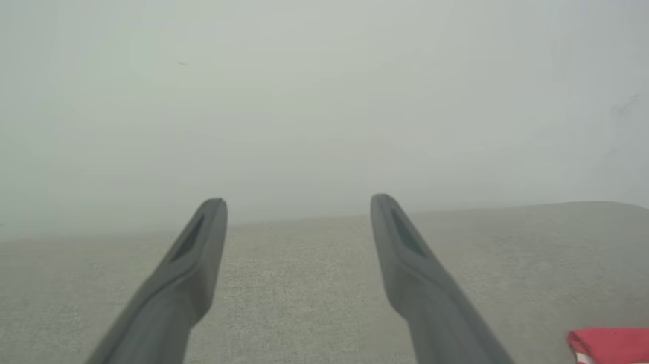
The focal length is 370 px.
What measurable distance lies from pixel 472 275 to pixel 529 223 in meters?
0.181

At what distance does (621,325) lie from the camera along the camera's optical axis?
31.4 centimetres

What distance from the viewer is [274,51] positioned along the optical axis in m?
0.500

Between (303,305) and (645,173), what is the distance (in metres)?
0.917

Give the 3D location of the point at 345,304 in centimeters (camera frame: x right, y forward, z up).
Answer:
(1.8, 31.1, -10.4)

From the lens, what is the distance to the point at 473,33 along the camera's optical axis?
565 mm

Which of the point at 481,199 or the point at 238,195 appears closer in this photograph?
the point at 238,195

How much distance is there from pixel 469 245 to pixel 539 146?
1.319ft

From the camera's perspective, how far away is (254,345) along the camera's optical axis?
10.48 inches

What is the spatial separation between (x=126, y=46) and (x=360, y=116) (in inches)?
13.26

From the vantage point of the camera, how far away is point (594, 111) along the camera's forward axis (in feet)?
2.299

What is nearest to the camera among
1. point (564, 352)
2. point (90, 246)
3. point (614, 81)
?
point (564, 352)

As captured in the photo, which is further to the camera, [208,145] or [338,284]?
[208,145]

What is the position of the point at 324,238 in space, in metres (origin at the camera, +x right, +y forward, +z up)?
(-0.001, 0.412, -0.063)

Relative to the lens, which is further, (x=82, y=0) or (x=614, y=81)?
(x=614, y=81)

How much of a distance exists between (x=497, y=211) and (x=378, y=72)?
0.265 metres

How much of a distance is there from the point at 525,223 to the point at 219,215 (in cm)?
48.3

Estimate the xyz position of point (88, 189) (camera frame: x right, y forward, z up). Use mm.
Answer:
(-341, 516, -10)

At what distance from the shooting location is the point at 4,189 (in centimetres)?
48.7

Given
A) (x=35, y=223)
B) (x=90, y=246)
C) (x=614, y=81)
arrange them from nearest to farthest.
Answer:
(x=90, y=246) < (x=35, y=223) < (x=614, y=81)

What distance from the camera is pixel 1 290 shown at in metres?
0.301

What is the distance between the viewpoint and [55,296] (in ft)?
0.978

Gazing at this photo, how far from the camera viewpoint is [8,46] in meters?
0.419
